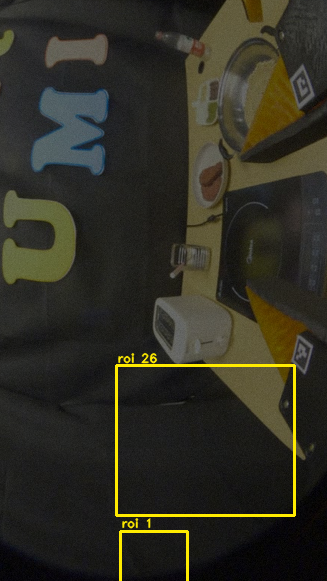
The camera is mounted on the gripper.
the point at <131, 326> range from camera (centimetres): 97.3
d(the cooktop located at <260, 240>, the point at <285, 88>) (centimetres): 42.7
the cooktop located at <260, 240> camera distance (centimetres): 46.8
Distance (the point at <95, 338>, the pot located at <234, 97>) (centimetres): 100.0
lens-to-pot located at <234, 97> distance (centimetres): 47.8
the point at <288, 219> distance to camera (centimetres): 38.1
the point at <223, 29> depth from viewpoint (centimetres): 43.2
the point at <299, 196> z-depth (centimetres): 34.2
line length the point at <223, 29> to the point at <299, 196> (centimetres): 70.3
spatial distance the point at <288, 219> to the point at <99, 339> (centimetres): 84.7
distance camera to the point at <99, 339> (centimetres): 94.0
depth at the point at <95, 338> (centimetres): 93.2
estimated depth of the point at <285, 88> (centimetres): 7.2
